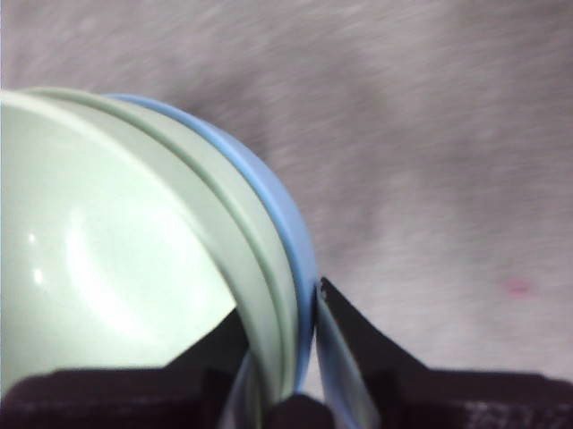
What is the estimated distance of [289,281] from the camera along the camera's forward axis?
10.9 centimetres

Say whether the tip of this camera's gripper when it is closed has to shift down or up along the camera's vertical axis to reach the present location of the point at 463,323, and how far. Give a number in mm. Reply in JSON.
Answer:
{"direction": "down", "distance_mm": 24}

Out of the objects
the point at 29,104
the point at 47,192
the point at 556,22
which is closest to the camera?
the point at 29,104

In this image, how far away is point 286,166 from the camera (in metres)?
0.209

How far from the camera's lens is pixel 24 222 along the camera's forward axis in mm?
142

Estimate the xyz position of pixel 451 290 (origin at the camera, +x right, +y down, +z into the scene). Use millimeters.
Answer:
(73, 36, 186)

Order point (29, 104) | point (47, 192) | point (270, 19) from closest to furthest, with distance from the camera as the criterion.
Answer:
1. point (29, 104)
2. point (47, 192)
3. point (270, 19)

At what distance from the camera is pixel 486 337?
0.595 feet

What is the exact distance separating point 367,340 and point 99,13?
0.256 metres

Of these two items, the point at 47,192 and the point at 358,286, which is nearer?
the point at 47,192

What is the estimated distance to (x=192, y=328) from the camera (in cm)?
14.9

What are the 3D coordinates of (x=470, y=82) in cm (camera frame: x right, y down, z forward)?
(8.2, -6.1, 18.8)

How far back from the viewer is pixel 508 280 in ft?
0.591

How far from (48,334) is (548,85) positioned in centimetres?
22.8

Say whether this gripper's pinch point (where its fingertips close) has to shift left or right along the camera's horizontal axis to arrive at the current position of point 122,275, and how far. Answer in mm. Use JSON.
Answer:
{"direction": "left", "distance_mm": 63}

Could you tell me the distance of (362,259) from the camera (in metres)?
0.197

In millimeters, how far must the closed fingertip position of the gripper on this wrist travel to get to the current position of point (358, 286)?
72

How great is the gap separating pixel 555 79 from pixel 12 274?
23.3 cm

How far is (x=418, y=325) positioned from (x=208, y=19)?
0.645ft

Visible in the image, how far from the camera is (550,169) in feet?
0.581

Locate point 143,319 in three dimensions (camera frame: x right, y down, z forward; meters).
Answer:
(-0.056, 0.040, 0.152)

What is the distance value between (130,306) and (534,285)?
16.8 cm

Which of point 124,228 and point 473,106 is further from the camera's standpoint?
point 473,106

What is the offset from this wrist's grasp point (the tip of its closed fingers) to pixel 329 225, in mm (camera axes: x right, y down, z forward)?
(18, -20, 68)

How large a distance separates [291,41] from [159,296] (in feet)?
0.474

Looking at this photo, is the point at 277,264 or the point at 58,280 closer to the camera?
the point at 277,264

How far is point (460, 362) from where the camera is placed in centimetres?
18.4
